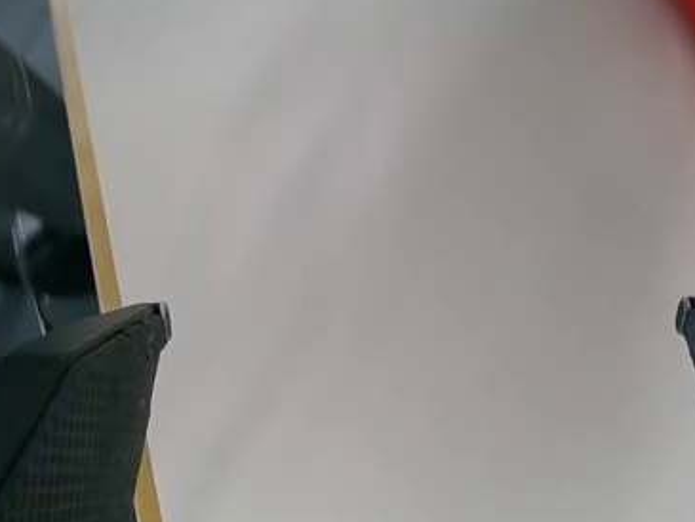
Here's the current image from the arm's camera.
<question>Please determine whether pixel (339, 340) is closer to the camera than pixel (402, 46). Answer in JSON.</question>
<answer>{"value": true}</answer>
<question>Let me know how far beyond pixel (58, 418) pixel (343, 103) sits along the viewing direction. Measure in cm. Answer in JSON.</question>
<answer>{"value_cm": 17.5}</answer>
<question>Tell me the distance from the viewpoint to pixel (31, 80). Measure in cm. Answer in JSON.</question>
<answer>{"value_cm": 53.1}</answer>
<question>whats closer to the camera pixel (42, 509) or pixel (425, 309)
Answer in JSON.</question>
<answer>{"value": "pixel (42, 509)"}</answer>
